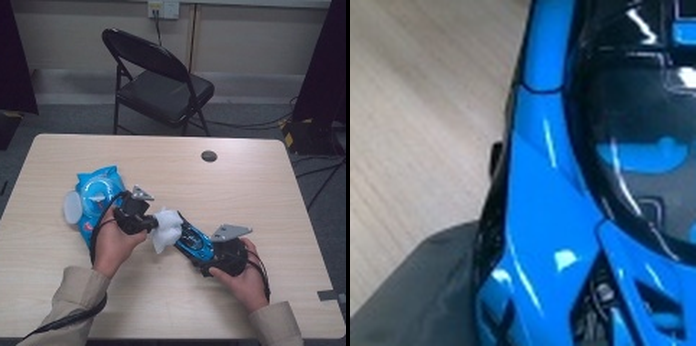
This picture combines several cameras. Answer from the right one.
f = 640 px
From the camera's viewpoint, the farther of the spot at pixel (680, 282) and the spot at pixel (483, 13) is the spot at pixel (483, 13).
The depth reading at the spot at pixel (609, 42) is 87 millimetres.
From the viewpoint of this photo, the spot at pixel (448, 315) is 74 millimetres away.
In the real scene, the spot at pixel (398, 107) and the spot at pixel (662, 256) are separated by 82 millimetres, point to point.
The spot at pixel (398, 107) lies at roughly 141 millimetres from the camera.
